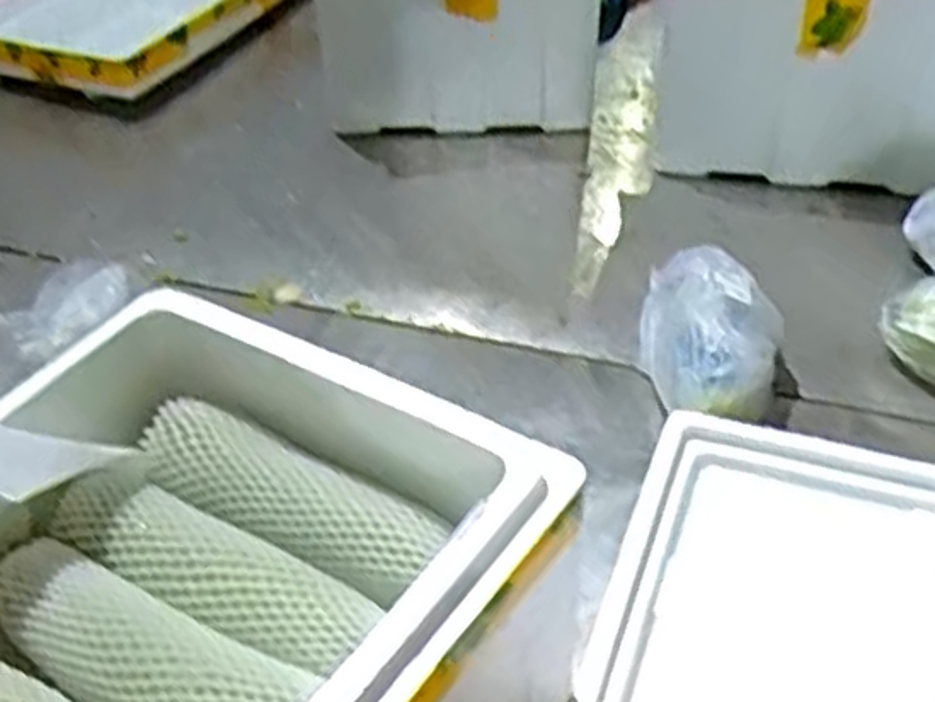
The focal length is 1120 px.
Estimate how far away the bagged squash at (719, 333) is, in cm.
88.8
